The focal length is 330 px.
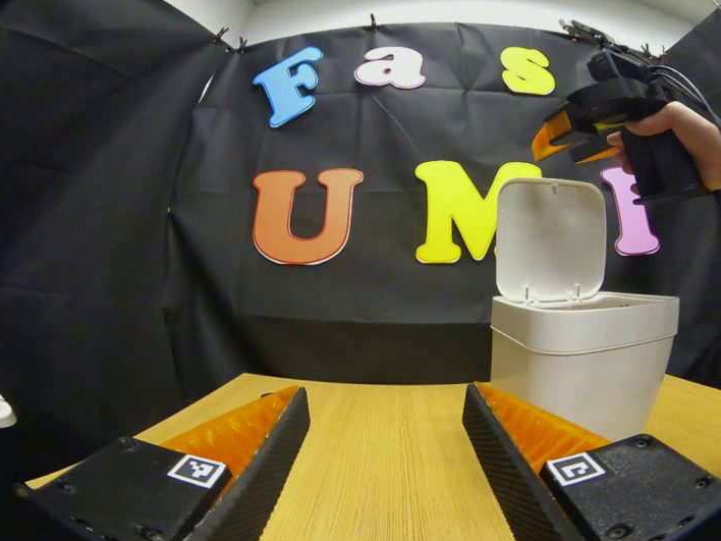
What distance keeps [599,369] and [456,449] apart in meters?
0.303

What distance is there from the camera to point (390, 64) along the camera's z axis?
823mm

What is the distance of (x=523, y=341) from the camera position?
0.902 ft

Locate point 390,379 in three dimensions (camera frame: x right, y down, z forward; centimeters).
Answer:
(6.9, 30.6, 76.0)

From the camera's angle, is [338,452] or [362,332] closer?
[338,452]

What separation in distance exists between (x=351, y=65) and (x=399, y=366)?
3.306ft

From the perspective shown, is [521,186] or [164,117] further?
[164,117]

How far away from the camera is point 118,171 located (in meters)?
0.608

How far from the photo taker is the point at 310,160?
0.841m

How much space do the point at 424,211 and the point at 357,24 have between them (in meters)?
0.843

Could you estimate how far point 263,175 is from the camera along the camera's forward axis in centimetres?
84.7

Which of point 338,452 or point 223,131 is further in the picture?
point 223,131

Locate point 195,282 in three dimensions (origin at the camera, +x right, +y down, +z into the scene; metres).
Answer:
(-0.456, 0.042, 0.813)

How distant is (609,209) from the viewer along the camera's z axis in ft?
2.204

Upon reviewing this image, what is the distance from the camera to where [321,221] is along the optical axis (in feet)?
2.704

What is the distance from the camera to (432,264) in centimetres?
77.8

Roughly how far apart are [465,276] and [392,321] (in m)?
0.217

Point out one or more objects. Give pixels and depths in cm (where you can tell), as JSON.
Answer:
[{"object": "white garbage bin", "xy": [584, 363], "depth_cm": 22.5}, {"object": "wooden table", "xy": [375, 516]}]
